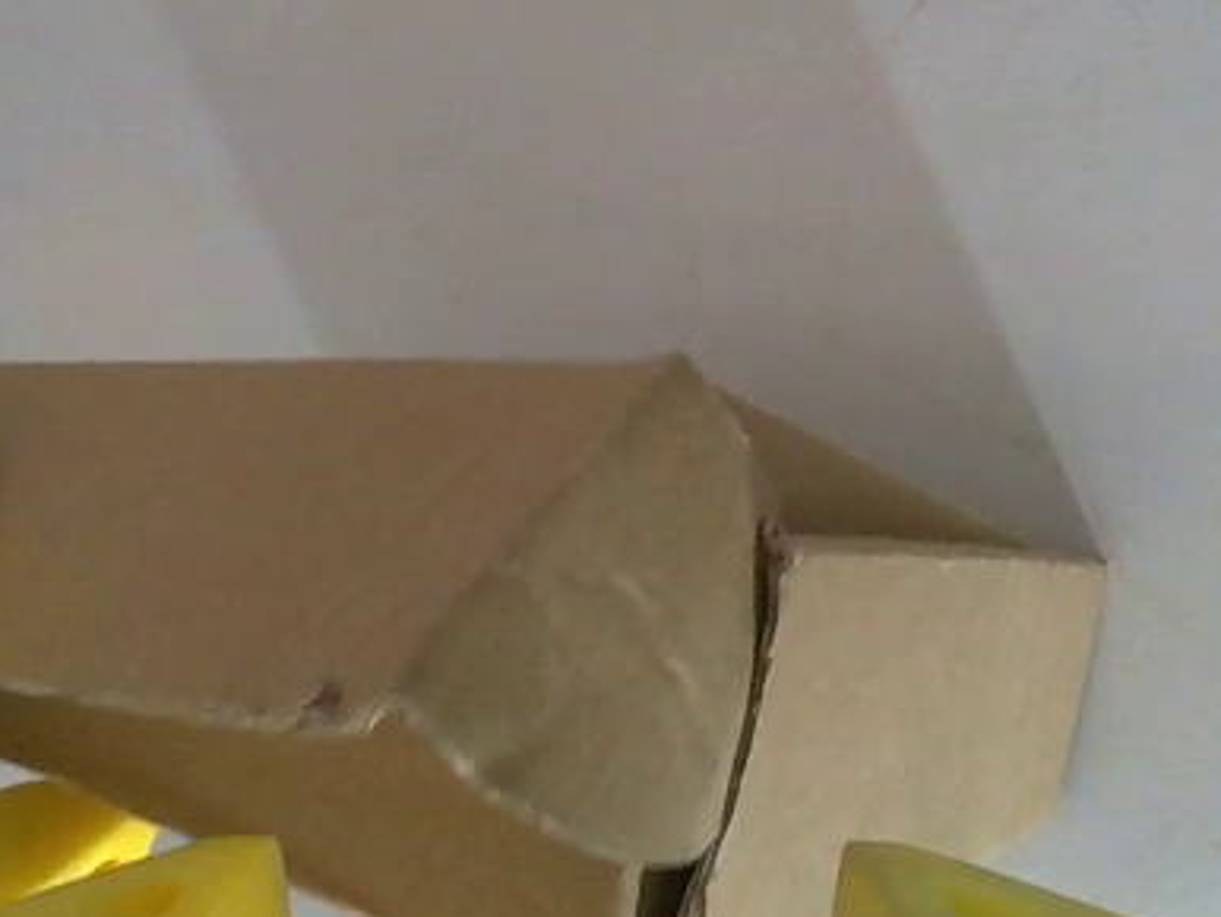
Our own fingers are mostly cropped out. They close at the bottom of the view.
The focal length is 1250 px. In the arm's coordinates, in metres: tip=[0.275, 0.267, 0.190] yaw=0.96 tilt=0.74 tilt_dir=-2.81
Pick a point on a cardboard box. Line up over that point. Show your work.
Cardboard box: at (561, 659)
Spot straight below the gripper: (708, 817)
Offset right in the image ≈ -0.005 m
Offset up in the image ≈ 0.016 m
Image right, in the arm's axes = (cos(yaw), sin(yaw)) = (cos(0.96), sin(0.96)) = (0.574, 0.819)
Image up, in the arm's axes = (-sin(yaw), cos(yaw)) = (-0.819, 0.574)
Move = offset right × image right + offset up × image up = -0.005 × (0.574, 0.819) + 0.016 × (-0.819, 0.574) = (-0.016, 0.005) m
Goal = tip + move = (0.275, 0.267) + (-0.016, 0.005) = (0.259, 0.272) m
Length of the move = √((-0.016)² + 0.005²) = 0.017 m
Lined up to begin with (within 0.02 m)? 0.017 < 0.02, so yes
